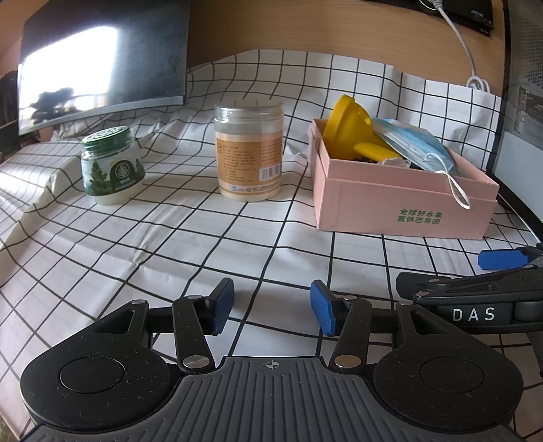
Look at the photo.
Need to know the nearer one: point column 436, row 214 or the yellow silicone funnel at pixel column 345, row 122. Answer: point column 436, row 214
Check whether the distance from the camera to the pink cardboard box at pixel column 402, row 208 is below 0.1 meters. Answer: no
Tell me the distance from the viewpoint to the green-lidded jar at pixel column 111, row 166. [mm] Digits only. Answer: 267
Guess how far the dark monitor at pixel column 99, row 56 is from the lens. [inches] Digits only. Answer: 13.9
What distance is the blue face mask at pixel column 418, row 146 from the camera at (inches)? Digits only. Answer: 9.4
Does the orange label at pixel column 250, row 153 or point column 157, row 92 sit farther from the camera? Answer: point column 157, row 92
